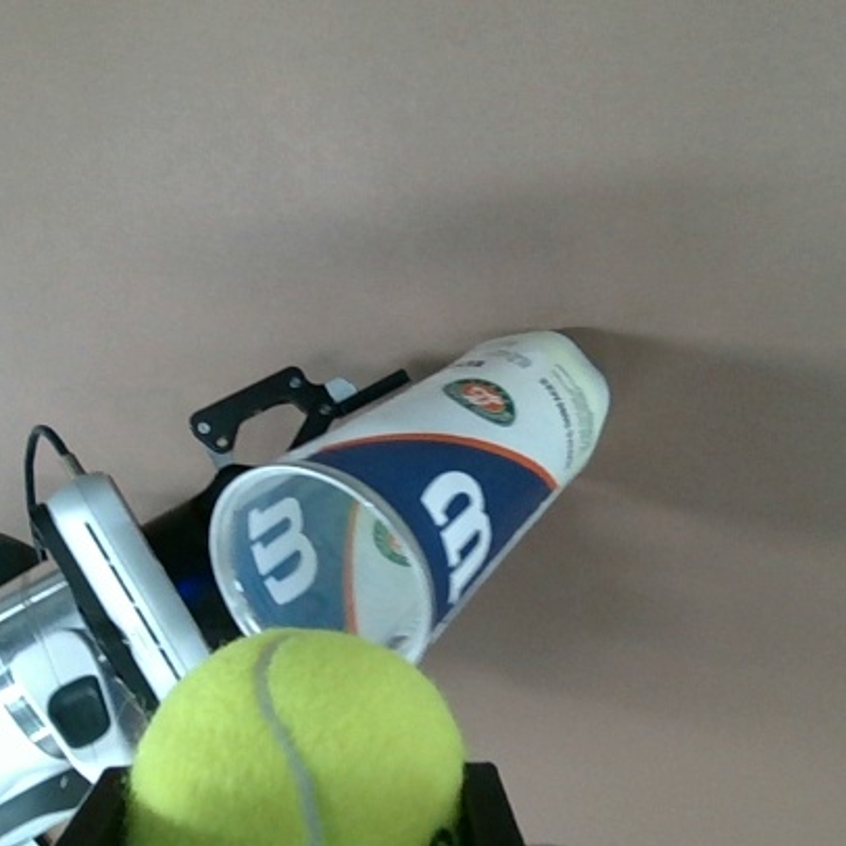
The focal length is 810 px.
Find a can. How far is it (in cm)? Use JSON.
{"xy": [359, 546], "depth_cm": 32.0}
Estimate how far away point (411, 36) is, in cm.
37.0
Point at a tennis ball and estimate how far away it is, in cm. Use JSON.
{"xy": [299, 769], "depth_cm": 12.7}
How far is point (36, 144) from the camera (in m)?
0.52
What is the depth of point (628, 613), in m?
0.43
